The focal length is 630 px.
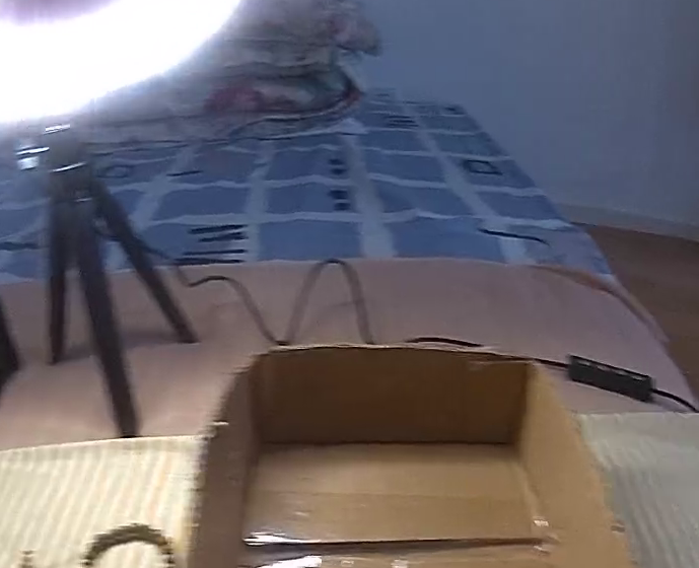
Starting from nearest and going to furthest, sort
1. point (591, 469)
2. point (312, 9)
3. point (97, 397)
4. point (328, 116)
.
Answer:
1. point (591, 469)
2. point (97, 397)
3. point (312, 9)
4. point (328, 116)

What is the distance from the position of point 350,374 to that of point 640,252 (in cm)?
150.6

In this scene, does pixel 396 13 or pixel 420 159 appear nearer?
pixel 420 159

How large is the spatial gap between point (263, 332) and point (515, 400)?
0.701 ft

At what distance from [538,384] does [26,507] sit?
0.295 m

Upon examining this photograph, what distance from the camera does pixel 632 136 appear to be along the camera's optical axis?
1.618m

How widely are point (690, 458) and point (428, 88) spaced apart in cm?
137.2

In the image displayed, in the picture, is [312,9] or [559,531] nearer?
[559,531]

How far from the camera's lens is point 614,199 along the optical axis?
1706 mm

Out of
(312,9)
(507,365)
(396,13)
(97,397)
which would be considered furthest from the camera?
(396,13)

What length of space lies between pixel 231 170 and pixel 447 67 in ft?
2.783

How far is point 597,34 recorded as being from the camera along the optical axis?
4.908 feet

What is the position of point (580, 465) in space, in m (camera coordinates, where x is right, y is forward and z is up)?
(0.110, 0.271, -0.077)

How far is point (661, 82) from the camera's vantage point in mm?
1540

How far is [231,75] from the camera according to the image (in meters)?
1.084

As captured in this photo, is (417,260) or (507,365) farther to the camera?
(417,260)

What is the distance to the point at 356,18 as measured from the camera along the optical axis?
1.054 meters

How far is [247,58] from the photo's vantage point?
1061 millimetres

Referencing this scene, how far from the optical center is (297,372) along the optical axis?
334 millimetres

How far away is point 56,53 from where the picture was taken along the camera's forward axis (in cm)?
31.0

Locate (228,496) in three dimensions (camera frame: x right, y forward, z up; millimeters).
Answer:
(-56, 275, -99)

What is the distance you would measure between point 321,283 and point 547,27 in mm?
1297

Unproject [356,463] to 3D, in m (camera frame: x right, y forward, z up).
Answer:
(0.005, 0.335, -0.098)
